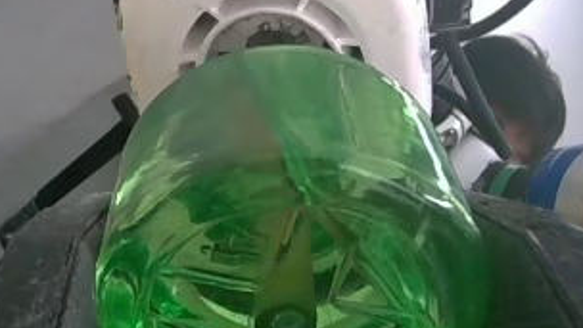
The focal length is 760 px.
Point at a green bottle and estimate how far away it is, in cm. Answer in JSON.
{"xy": [292, 275], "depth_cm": 8.0}
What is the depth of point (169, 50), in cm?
12.5
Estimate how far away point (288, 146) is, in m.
0.07
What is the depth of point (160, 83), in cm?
13.0
